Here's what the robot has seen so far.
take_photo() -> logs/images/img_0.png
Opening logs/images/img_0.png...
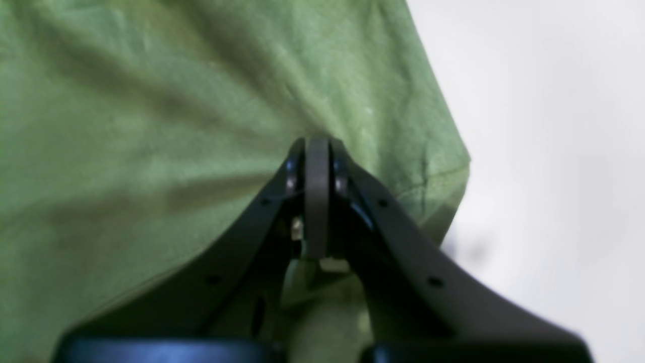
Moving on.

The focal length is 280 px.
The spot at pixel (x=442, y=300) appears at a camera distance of 5 cm.
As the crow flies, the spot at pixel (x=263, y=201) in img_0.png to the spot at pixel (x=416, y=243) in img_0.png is 5 cm.
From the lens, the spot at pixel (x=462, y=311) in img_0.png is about 5 cm away.
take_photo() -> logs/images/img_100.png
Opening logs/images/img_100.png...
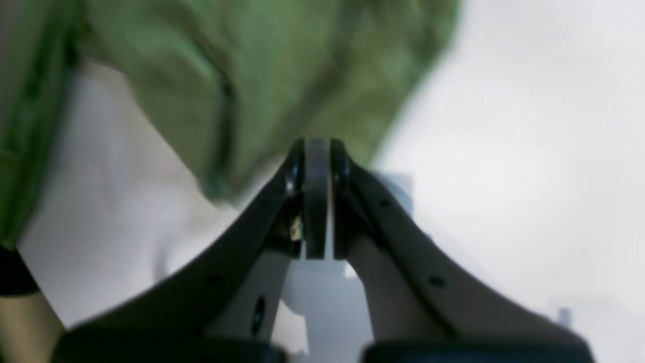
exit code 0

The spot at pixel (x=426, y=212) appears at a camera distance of 13 cm.
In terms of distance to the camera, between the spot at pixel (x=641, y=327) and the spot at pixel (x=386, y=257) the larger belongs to the spot at pixel (x=641, y=327).
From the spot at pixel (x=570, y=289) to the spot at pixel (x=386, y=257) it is 10 cm.
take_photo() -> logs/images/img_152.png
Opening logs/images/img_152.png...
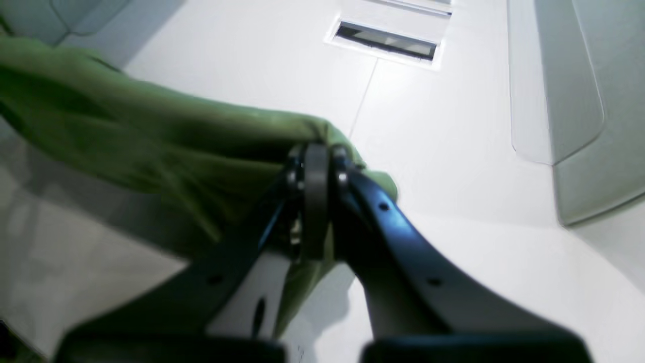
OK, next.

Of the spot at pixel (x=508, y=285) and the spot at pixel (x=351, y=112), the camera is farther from the spot at pixel (x=351, y=112).
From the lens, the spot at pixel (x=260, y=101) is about 48 cm away.
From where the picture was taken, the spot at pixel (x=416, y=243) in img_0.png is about 7 cm away.
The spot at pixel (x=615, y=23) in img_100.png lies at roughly 10 cm from the camera.
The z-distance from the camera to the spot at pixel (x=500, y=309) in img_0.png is 5 cm.
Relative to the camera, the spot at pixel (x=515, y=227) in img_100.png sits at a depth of 12 cm.
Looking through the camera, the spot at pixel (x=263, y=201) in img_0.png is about 9 cm away.
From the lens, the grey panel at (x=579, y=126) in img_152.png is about 41 cm away.
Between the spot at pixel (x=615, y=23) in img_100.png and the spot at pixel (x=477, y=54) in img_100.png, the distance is 5 cm.
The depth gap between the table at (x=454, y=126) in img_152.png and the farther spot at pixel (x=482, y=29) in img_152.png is 10 cm.
